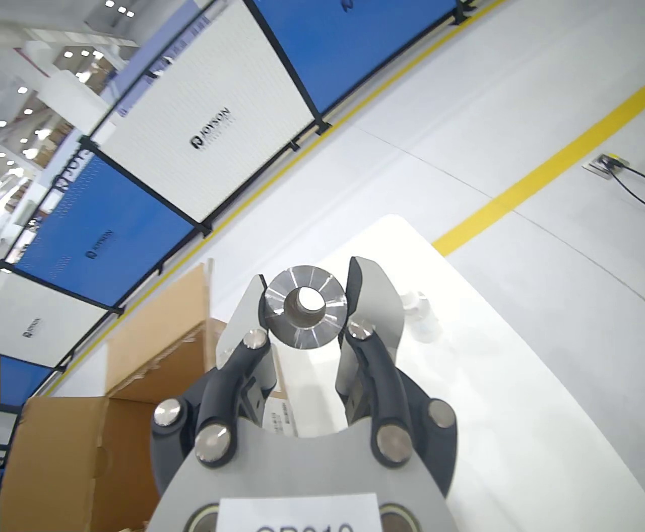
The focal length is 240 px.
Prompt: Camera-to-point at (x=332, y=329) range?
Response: 0.4 ft.

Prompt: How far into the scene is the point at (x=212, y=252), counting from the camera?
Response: 7.5 ft.

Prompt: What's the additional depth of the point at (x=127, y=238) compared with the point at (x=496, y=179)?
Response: 3.9 ft.

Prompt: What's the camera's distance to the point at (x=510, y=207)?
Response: 3.2 ft.

